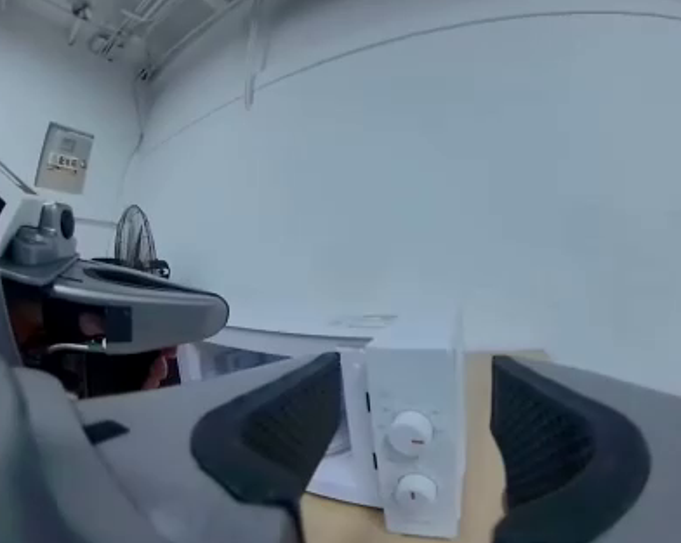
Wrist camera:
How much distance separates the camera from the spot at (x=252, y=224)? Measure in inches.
Roughly 51.8 inches

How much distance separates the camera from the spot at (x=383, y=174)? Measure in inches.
Roughly 37.6 inches

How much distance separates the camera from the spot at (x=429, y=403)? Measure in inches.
Roughly 8.3 inches

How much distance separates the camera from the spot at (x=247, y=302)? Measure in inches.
Roughly 53.4 inches

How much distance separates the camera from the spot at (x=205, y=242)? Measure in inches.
Roughly 60.2 inches

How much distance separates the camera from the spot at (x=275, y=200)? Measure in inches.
Roughly 48.6 inches

